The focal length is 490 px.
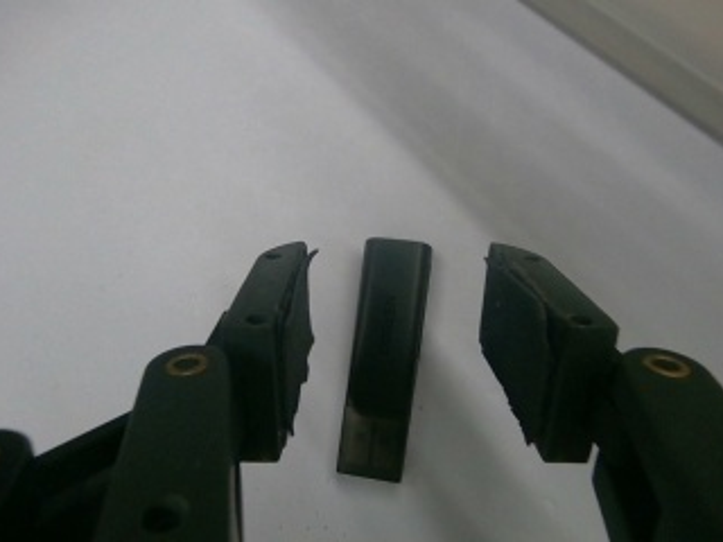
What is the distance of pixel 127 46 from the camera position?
17.6 cm

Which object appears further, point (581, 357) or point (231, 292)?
point (231, 292)

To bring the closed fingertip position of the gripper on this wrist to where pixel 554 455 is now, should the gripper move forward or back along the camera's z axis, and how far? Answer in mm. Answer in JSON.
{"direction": "back", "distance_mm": 35}

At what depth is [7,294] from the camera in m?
0.149

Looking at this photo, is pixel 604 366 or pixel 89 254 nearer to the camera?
pixel 604 366

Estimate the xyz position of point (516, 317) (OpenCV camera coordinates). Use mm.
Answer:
(28, 8, 88)

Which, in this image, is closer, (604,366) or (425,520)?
(604,366)

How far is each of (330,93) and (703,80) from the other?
11.7 cm

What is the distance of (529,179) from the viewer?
0.479 feet

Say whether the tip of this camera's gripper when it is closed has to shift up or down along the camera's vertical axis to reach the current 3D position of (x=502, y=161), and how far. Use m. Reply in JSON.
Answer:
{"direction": "up", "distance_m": 0.040}

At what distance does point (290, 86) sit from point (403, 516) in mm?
134

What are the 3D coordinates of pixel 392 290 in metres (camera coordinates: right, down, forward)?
(0.008, 0.005, 0.128)

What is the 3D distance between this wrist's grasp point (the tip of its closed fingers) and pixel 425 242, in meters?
0.035

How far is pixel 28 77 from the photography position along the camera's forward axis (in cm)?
17.6

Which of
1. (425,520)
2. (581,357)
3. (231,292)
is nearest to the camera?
(581,357)

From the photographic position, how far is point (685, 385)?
0.064 metres

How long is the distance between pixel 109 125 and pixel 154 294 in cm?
6.5

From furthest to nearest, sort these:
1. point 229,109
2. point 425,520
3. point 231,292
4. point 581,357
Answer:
point 229,109 → point 231,292 → point 425,520 → point 581,357

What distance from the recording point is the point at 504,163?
148mm

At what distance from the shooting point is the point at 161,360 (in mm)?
71

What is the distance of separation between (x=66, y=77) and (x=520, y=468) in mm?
195

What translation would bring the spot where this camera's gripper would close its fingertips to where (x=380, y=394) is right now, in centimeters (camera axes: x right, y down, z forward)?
(-0.3, 2.4, 0.8)

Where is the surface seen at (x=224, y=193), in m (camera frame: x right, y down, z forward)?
(-0.043, -0.024, 0.153)

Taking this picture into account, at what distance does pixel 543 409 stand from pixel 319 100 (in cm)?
12.3

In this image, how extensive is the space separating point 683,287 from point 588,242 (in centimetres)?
2.7

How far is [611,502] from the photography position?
0.218ft

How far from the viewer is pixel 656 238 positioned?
0.449 feet
